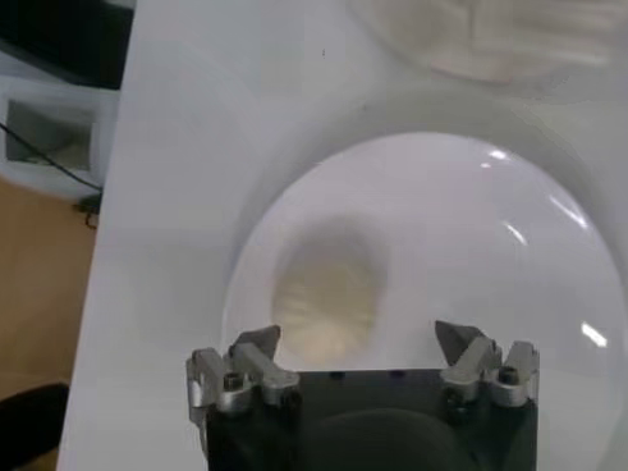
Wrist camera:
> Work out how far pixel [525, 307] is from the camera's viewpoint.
About 33.1 centimeters.
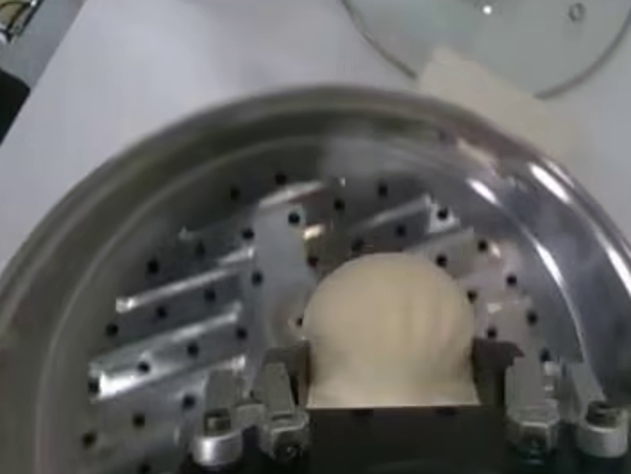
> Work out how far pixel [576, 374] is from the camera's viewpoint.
About 17.4 centimeters.
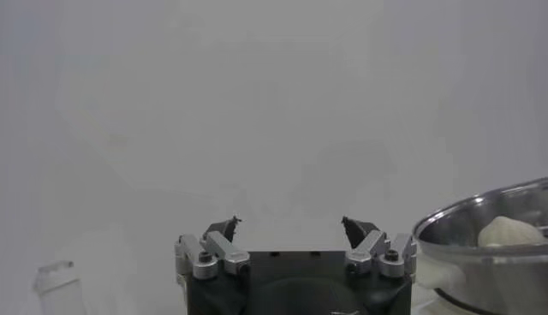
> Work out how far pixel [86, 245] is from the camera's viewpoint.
About 62.7 centimeters.
